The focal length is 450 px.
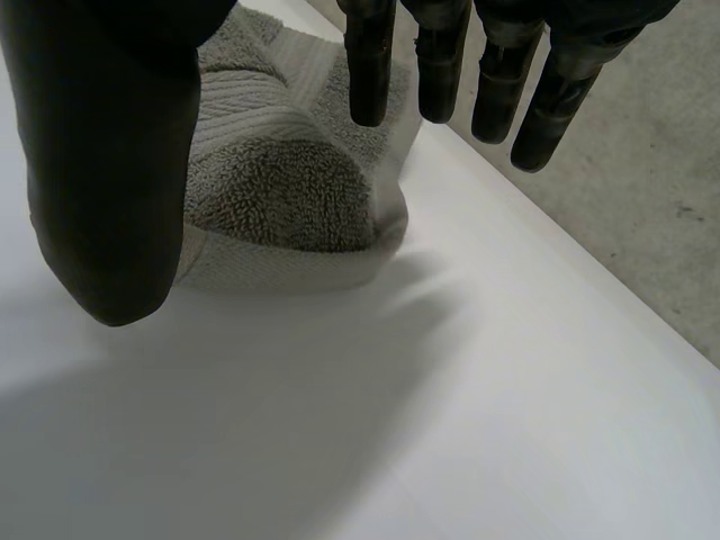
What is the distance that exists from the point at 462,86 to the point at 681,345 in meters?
0.43

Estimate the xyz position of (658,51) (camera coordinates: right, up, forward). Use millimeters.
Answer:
(347, 247, 504)

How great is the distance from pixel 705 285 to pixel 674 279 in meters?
0.03

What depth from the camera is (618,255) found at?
0.56 metres

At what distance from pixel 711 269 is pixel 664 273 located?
45 mm

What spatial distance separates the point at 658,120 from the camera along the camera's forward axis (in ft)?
1.68

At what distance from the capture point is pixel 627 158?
1.758ft

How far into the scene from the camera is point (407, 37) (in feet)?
2.19

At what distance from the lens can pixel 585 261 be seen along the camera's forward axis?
526mm

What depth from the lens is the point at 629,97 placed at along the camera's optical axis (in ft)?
1.72

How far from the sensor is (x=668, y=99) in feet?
1.66

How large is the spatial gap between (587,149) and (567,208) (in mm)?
78

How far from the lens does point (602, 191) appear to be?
55.5 centimetres

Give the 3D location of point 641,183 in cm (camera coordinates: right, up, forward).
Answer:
(34.6, 10.0, 53.2)

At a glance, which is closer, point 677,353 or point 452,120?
point 677,353

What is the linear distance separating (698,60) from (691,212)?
0.17 meters

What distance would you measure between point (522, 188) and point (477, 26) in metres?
0.23

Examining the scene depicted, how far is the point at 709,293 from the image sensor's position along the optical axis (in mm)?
511

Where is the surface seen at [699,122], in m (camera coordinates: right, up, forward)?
(0.386, 0.162, 0.493)
